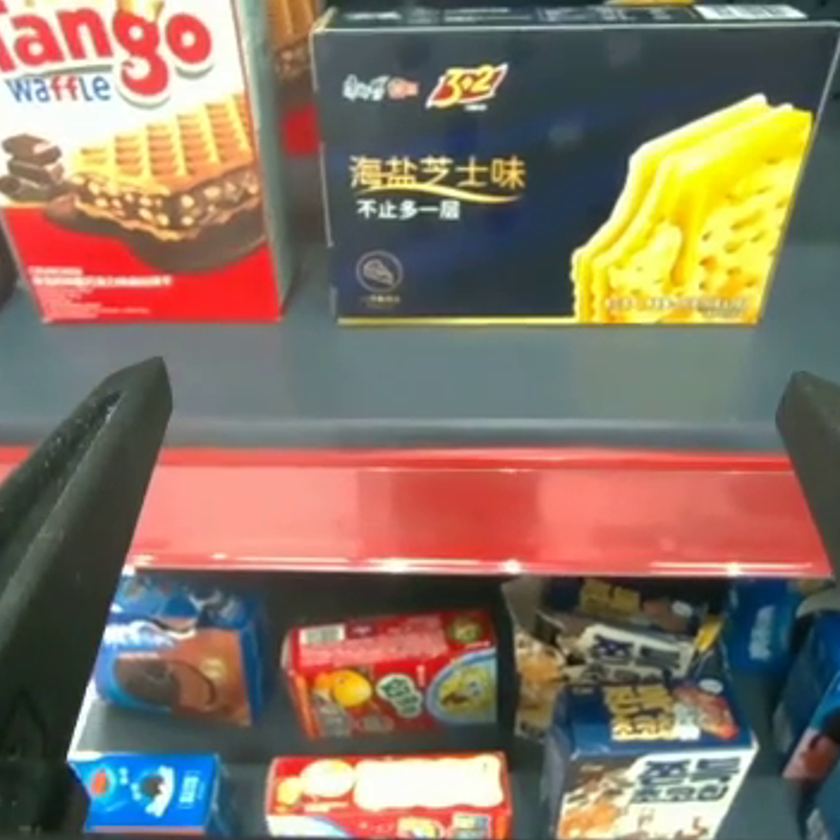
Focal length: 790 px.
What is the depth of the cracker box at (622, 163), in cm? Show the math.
True size ≈ 15.7 cm
Endpoints: (324, 163), (800, 163)
Apparent size = 800 - 324 = 476 px
Distance = focal length × true size / apparent size = 790 × 15.7 / 476 = 26.1 cm
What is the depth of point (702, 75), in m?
0.24
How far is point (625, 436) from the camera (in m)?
0.24
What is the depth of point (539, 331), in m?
0.28
